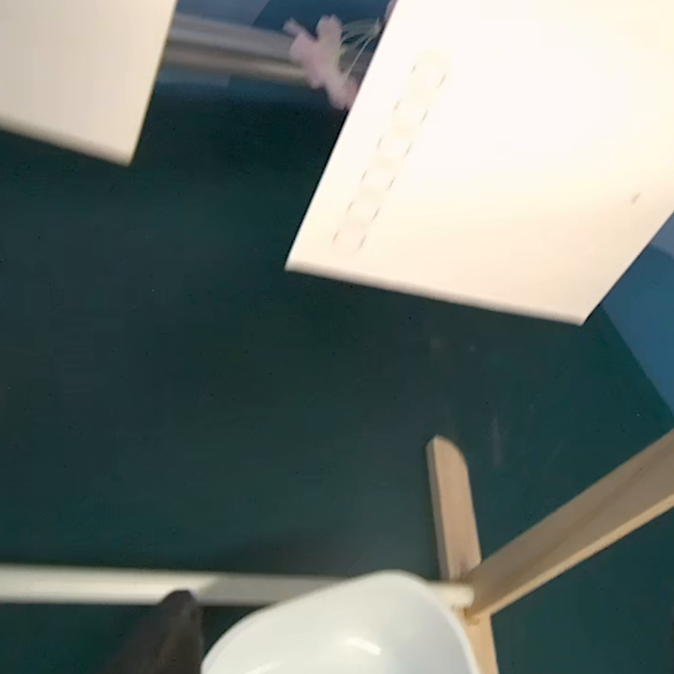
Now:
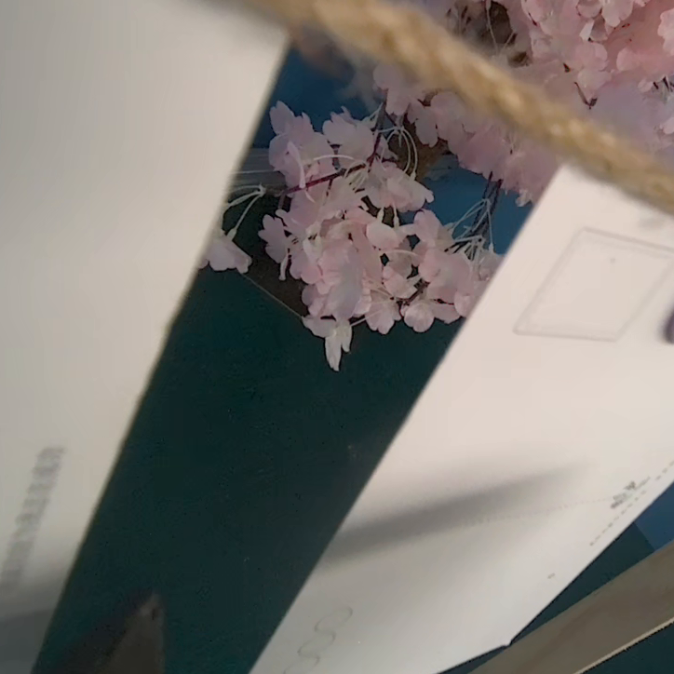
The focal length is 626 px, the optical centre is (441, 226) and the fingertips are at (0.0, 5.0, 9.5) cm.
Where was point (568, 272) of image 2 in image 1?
out of view
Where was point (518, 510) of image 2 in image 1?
[614, 14]
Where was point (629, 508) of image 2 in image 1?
out of view
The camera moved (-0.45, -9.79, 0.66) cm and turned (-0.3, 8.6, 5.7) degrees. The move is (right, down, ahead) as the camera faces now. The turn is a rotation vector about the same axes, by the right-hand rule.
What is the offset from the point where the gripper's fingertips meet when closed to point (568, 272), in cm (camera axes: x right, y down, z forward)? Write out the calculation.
In image 1: out of view, so can't triangulate
Depth by eye ≈ 8.4 cm
Right of the camera = (x - centre x) · depth / focal length = (568 - 441) · 8.4 / 626 = 1.7 cm
Down from the camera = (y - centre y) · depth / focal length = (272 - 226) · 8.4 / 626 = 0.6 cm
From the fingertips = (right, down, depth) - fingertips = (1.7, 0.6, 8.4) - (0.0, 5.0, 9.5) = (1.7, -4.4, -1.1) cm
Between the fingers? no
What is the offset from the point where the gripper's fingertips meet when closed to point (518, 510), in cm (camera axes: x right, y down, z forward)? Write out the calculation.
In image 1: (614, 14)
Lens distortion: small
Corrected for the turn = (614, 14) rotated by (0.3, -8.6, -5.7) degrees = (495, 5)
Disparity in y = 5 - 510 = -505 px
Pixels from centre = 5 - 226 = -221 px
Depth = (focal length · move down - pixels from centre · move ahead) / disparity = (626 · (-9.79) - (-221) · 0.66) / (-505) = (-6128.54 - (-145.86)) / (-505) = -5982.68 / (-505) = 11.8 cm
Right of the camera ≈ 1.4 cm
Down from the camera ≈ 5.0 cm
From the fingertips = (right, down, depth) - fingertips = (1.4, 5.0, 11.8) - (0.0, 5.0, 9.5) = (1.4, 0.0, 2.3) cm
Between the fingers? no
